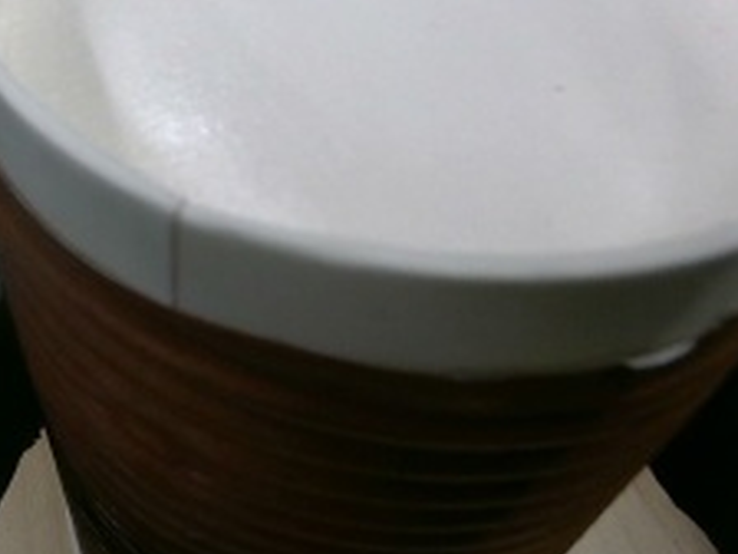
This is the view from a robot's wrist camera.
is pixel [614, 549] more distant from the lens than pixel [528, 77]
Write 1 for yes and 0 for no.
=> 1
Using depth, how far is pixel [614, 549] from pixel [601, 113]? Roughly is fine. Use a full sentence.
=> The distance from pixel [614, 549] to pixel [601, 113] is 16 centimeters.
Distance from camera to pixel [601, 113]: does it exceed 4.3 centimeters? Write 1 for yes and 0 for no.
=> 1
